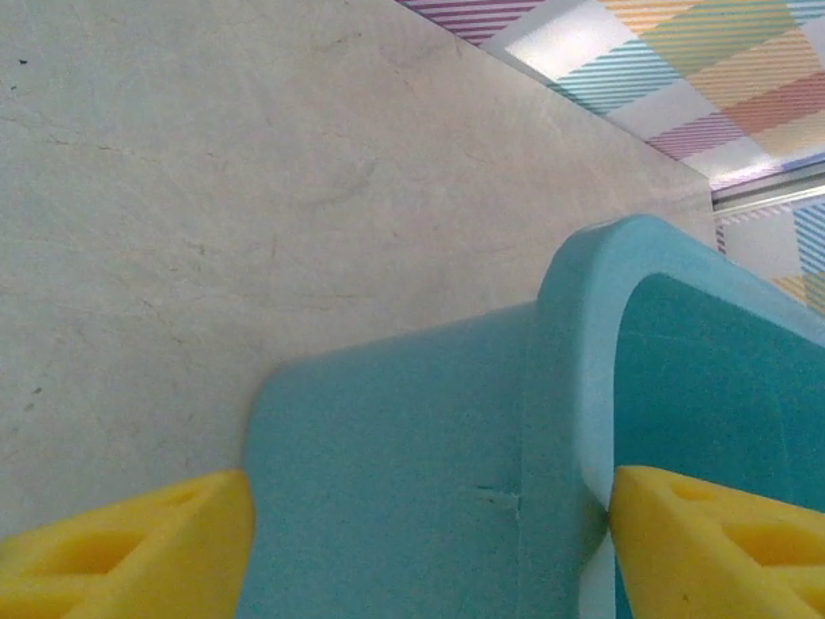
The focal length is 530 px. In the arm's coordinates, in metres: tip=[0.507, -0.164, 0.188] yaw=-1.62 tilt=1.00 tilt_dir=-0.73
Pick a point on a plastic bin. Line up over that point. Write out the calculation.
Plastic bin: pixel (428, 469)
Where the gripper would land: (138, 464)
Offset right in the picture ≈ 0.029 m
Offset up in the picture ≈ 0.002 m
Picture right, in the arm's axes = (cos(yaw), sin(yaw)) = (cos(-1.62), sin(-1.62)) = (-0.049, -0.999)
Picture up, in the arm's axes = (-sin(yaw), cos(yaw)) = (0.999, -0.049)
Move = offset right * picture right + offset up * picture up = 0.029 * (-0.049, -0.999) + 0.002 * (0.999, -0.049) = (0.001, -0.029) m
Goal = tip + move = (0.507, -0.164) + (0.001, -0.029) = (0.508, -0.193) m
Distance to move = sqrt(0.001^2 + (-0.029)^2) = 0.029 m
Already lined up (within 0.02 m)? 0.029 >= 0.02, so no
